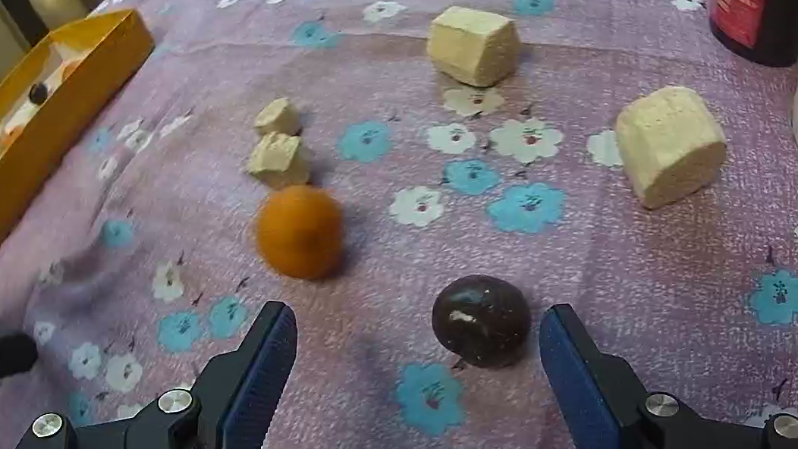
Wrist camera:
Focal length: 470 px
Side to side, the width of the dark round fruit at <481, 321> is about 0.03 meters.
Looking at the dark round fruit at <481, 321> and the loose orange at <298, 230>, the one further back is the loose orange.
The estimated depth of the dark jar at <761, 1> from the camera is 0.15 meters.
